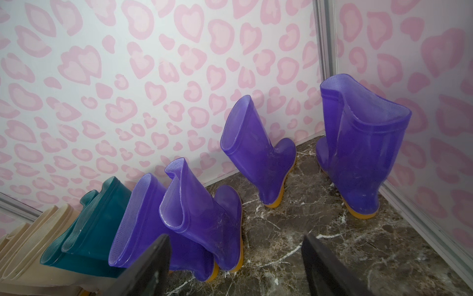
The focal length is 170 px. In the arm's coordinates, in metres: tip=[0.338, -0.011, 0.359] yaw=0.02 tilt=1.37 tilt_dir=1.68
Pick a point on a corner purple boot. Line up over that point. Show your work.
Corner purple boot: at (358, 158)
Where the gripper would land: below the image
Offset right in the image ≈ 0.142 m
Offset up in the image ≈ 0.154 m
Image right, in the arm's axes = (cos(yaw), sin(yaw)) = (cos(0.02), sin(0.02)) = (1.000, 0.020)
Image up, in the arm's axes = (-sin(yaw), cos(yaw)) = (-0.020, 1.000)
Move = offset right · image right + offset up · image up = 0.142 · (1.000, 0.020) + 0.154 · (-0.020, 1.000) = (0.139, 0.157) m
Goal = tip + move = (0.338, -0.011) + (0.139, 0.157) = (0.477, 0.146) m
Length of the move = √(0.139² + 0.157²) = 0.210 m
Lined up already (within 0.02 m)? 0.210 ≥ 0.02, so no
